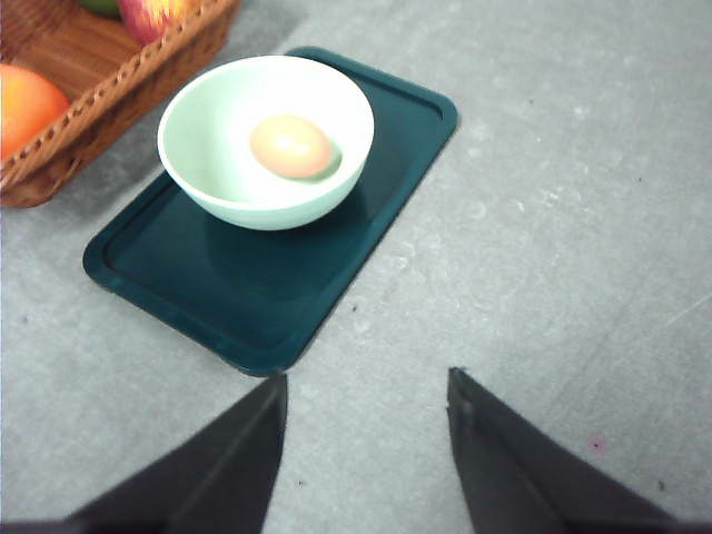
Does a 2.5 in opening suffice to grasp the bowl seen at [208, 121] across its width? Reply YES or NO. NO
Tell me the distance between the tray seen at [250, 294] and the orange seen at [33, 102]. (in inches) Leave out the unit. 7.5
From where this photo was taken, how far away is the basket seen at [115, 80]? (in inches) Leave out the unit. 13.6
